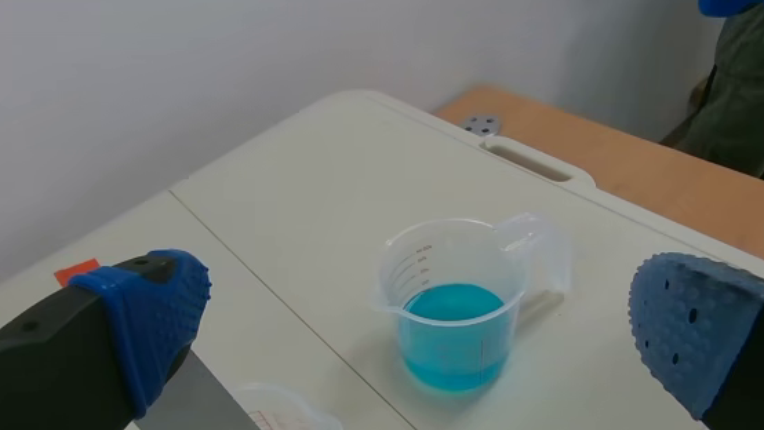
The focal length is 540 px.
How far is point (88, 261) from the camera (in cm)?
54.0
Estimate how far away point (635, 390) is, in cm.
34.7
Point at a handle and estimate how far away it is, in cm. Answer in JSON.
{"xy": [528, 234], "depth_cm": 36.0}
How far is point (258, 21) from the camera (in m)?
0.724
